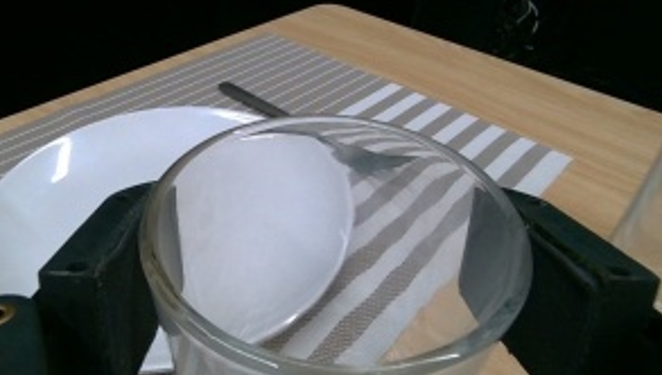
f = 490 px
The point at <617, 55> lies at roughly 163 centimeters from the camera.
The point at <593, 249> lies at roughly 8 centimeters from the camera.
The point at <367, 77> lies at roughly 43 centimeters from the camera.
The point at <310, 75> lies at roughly 42 centimeters from the camera.
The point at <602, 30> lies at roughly 168 centimeters from the camera.
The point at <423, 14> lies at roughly 147 centimeters from the camera.
